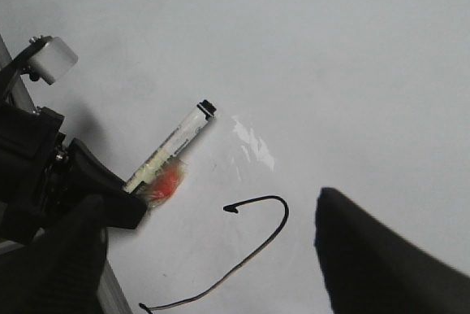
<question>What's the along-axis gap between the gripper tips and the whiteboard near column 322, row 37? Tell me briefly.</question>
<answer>Approximately 202 millimetres.</answer>
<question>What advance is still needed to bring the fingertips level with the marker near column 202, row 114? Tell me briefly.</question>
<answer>Something like 206 millimetres.</answer>
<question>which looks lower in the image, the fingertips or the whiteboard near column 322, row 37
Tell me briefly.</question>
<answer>In the image, the fingertips appear lower than the whiteboard near column 322, row 37.</answer>
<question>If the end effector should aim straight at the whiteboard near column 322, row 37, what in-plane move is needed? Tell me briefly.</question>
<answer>85 millimetres to the right and 18 millimetres up.</answer>
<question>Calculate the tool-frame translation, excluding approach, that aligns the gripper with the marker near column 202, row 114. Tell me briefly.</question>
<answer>Shift 7 millimetres to the left and 45 millimetres down.</answer>
